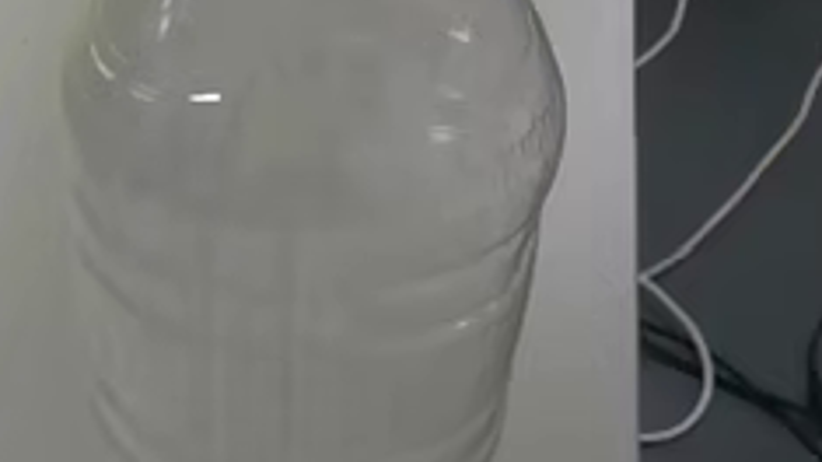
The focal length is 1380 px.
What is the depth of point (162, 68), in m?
0.158
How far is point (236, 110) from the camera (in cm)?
15.6
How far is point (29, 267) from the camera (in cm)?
37.9
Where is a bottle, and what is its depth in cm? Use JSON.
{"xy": [313, 166], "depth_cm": 15.7}
